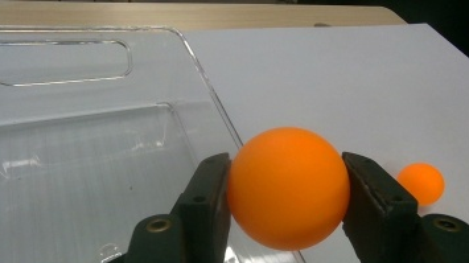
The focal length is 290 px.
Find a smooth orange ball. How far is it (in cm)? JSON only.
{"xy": [297, 155], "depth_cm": 7.8}
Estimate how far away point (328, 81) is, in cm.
36.1
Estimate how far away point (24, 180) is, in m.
0.193
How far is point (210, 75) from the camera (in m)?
0.306
